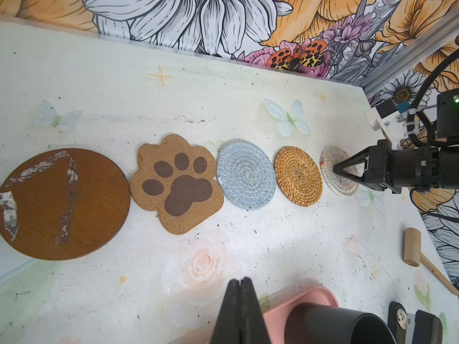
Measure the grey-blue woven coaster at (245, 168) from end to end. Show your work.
True span: about 10.6 cm
Opposite edges: (232, 142), (260, 207)
Span in the image = sqrt((260 - 232)^2 + (207 - 142)^2) = 71 px
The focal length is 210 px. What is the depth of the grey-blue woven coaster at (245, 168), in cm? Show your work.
Depth = focal length * true span / span in the image = 210 * 10.6 / 71 = 31.4 cm
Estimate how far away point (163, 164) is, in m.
0.278
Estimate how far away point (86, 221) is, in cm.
21.7
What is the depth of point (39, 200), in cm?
20.6
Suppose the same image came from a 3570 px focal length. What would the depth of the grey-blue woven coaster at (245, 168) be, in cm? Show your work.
Depth = focal length * true span / span in the image = 3570 * 10.6 / 71 = 533.0 cm
